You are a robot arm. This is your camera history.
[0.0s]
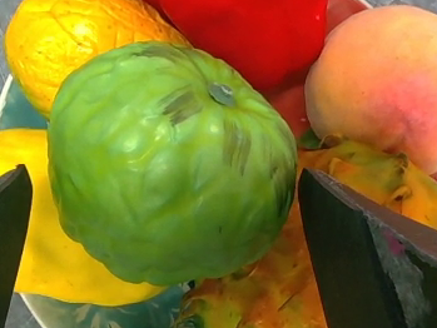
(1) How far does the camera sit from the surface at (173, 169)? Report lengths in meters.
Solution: 0.119 metres
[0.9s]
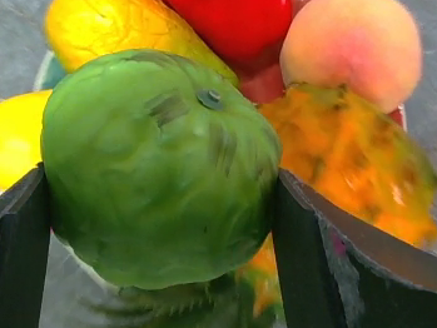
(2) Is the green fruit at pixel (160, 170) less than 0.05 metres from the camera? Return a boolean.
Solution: false
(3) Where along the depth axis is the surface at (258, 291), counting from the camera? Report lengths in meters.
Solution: 0.209 metres
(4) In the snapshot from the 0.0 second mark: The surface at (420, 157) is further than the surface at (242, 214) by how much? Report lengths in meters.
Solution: 0.062 metres
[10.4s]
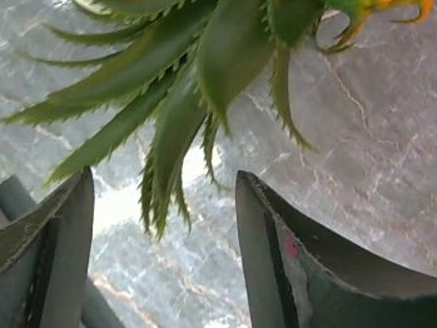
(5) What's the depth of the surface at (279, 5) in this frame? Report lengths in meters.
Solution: 0.127 metres
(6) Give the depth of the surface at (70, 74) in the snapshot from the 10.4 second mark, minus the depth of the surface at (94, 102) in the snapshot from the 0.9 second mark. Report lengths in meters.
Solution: 0.099 metres
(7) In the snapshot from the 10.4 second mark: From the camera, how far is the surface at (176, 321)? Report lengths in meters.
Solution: 0.268 metres
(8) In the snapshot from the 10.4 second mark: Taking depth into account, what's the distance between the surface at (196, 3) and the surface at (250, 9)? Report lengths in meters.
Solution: 0.016 metres
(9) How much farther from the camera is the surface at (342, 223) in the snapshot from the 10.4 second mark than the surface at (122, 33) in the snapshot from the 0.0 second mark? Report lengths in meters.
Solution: 0.074 metres
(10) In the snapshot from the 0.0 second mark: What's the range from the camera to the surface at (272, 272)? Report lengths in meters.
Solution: 0.161 metres
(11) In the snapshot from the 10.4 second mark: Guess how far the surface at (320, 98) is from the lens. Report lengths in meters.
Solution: 0.221 metres
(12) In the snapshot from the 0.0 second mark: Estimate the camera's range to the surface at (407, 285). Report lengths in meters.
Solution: 0.089 metres
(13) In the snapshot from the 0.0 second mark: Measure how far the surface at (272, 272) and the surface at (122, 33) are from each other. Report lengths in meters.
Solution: 0.096 metres
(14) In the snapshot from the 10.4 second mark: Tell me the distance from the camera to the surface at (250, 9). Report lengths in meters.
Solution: 0.129 metres
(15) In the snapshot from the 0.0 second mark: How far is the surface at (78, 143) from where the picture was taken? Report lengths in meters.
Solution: 0.125 metres
